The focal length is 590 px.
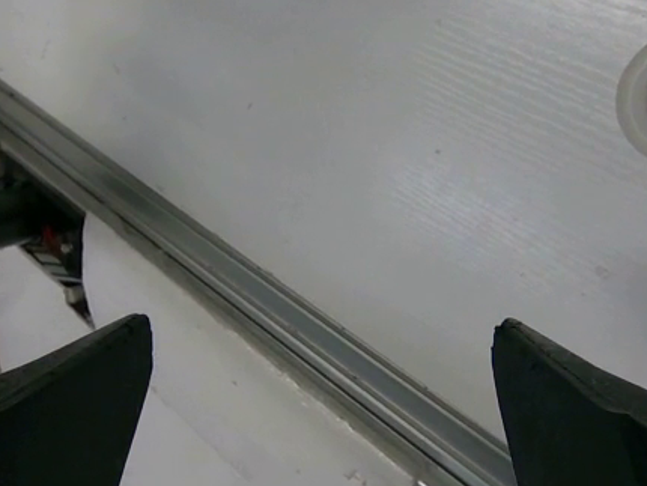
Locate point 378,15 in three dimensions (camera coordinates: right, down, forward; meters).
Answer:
(0.029, -0.118, 0.308)

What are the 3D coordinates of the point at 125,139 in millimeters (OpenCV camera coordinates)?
(-170, -89, 513)

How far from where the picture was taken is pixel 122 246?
54.7 centimetres

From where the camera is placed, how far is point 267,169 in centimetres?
39.8

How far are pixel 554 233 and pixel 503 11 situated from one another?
10.4 cm

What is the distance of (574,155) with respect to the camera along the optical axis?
257 mm

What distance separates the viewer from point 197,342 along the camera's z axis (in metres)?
0.506

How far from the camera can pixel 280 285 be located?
1.393 ft

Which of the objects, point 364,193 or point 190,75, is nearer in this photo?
point 364,193

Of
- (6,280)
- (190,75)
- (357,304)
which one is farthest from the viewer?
(6,280)

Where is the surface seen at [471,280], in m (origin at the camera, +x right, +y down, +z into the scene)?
(0.078, 0.020, 0.310)

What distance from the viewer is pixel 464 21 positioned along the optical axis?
0.907ft

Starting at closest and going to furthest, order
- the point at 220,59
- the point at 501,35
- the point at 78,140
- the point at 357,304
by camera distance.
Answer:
the point at 501,35 < the point at 357,304 < the point at 220,59 < the point at 78,140

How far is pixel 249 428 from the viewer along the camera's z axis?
48.9 cm

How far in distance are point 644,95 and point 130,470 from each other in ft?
2.218

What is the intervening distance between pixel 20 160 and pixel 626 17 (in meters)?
0.625

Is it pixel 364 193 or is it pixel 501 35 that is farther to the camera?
pixel 364 193

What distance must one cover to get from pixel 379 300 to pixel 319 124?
11.2 cm

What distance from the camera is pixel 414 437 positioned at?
1.229 ft

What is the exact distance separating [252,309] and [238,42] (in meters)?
0.195

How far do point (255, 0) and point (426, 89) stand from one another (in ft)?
0.444

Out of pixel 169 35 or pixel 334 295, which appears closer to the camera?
pixel 334 295

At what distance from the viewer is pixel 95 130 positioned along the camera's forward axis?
1.786ft
